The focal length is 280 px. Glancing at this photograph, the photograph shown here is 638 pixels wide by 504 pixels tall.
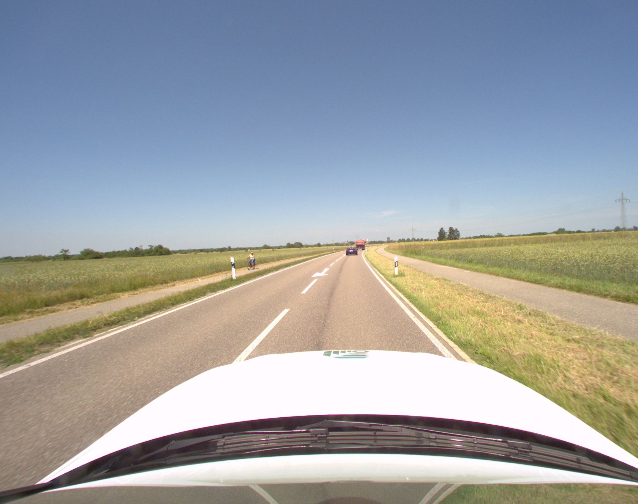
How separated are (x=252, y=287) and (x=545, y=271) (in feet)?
40.8

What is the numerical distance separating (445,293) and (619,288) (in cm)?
473

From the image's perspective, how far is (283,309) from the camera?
684cm

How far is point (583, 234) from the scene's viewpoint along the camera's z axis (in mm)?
36672

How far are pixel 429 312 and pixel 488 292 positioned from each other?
4.12 metres

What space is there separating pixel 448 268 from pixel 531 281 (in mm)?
7452

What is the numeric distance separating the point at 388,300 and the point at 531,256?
463 inches

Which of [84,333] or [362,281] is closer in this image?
[84,333]

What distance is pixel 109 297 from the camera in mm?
13362

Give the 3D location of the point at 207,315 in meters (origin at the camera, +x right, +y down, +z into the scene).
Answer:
(-2.44, 1.38, 6.52)

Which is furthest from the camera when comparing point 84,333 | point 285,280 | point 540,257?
point 540,257

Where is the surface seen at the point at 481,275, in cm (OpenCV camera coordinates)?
(805, 115, 1324)

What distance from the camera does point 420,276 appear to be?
12434 mm

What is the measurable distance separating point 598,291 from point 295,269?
1432 cm

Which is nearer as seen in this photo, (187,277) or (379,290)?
(379,290)

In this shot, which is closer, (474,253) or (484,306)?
(484,306)

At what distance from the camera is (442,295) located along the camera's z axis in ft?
25.2

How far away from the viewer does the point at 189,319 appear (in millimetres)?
6208

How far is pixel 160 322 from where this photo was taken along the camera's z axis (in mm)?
6111

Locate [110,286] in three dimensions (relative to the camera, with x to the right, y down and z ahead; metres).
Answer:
(-10.13, 1.64, 14.72)

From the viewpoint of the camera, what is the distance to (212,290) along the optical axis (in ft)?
33.7

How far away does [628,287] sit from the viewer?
23.7 ft

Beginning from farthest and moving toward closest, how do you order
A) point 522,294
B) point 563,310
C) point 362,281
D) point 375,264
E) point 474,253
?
1. point 474,253
2. point 375,264
3. point 362,281
4. point 522,294
5. point 563,310
